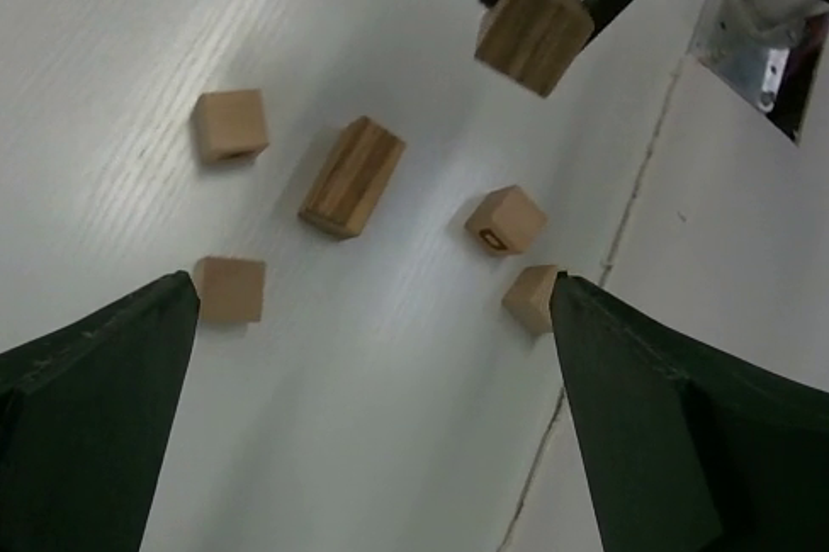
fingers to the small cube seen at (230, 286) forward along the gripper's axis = 9.5 centimetres
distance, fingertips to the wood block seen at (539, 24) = 11.8 centimetres
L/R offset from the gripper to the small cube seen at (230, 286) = 7.3 centimetres left
